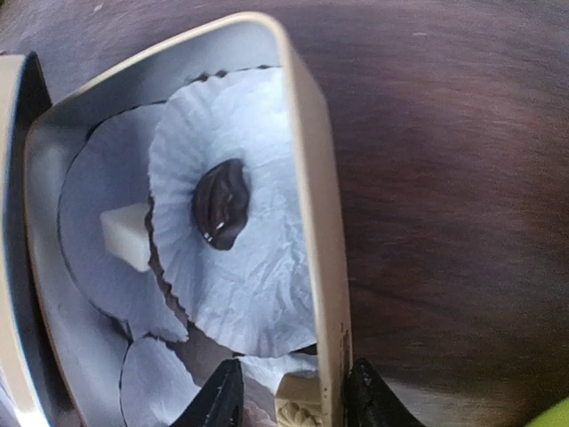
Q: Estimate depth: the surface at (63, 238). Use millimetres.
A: Approx. 114 millimetres
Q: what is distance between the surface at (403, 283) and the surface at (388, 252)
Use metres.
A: Approx. 0.012 metres
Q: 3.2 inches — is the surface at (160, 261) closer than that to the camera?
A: Nope
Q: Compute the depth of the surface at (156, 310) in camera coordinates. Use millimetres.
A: Approx. 121 millimetres
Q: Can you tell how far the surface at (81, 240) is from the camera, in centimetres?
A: Approx. 11.7 centimetres
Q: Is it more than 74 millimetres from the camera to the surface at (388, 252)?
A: Yep
